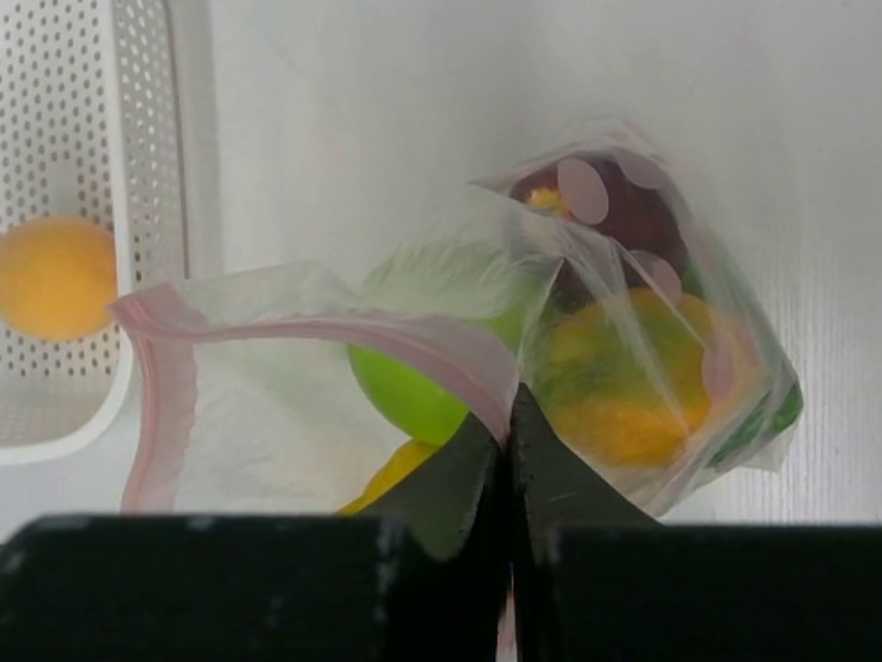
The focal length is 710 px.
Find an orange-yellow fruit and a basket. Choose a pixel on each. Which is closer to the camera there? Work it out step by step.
Orange-yellow fruit: at (52, 269), depth ≈ 43.2 cm
Basket: at (52, 110), depth ≈ 50.9 cm
Compare the depths: 43.2 < 50.9
Closer to the camera: orange-yellow fruit
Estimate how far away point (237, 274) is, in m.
0.486
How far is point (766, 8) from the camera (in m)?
0.414
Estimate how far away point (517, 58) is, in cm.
44.4
